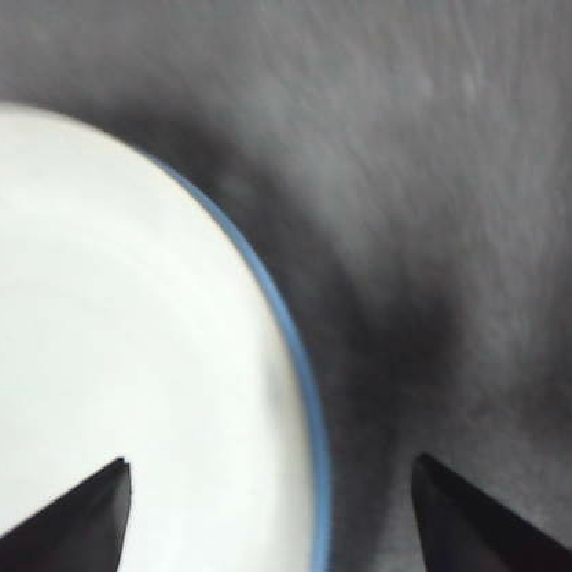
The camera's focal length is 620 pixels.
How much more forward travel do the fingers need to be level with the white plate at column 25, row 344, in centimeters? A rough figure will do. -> 8 cm.
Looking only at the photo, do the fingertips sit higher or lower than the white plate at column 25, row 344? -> Lower.
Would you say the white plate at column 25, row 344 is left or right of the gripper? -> Left.
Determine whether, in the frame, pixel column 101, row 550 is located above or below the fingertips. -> Below.
